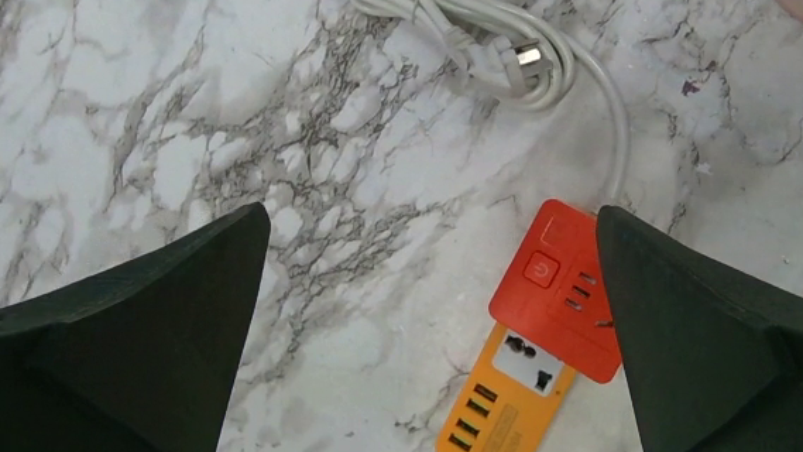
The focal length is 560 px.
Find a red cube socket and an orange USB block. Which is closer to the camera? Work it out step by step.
Red cube socket: pixel (551, 298), depth ≈ 23.5 cm
Orange USB block: pixel (515, 387), depth ≈ 29.4 cm
Depths: 23.5 < 29.4
Answer: red cube socket
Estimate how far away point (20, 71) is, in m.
0.448
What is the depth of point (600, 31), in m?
0.330
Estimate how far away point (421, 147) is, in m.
0.353
